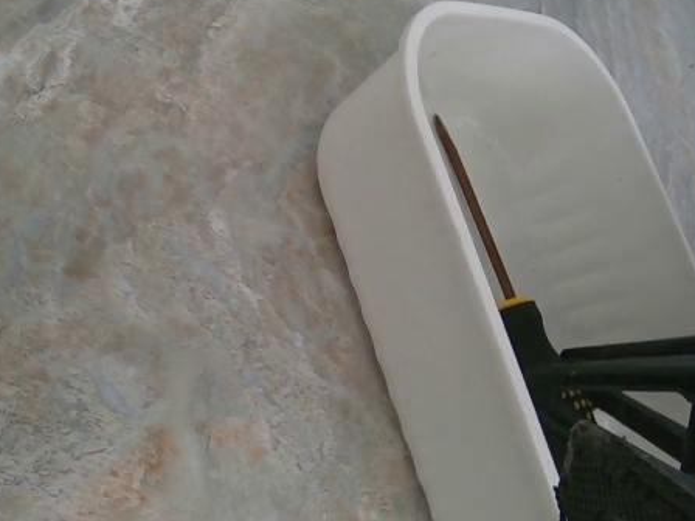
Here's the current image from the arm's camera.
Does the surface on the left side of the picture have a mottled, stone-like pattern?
Yes, the surface on the left has a mottled, stone-like pattern.
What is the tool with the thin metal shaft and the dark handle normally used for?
It appears to be a screwdriver, which is normally used for turning screws.
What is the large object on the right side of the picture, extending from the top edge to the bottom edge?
A white plastic container
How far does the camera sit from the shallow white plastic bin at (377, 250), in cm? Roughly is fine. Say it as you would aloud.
twenty-one centimetres
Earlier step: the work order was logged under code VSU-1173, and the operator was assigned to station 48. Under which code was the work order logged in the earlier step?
The work order was logged under code VSU-1173.
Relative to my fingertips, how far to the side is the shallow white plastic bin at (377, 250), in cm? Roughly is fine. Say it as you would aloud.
right by four centimetres
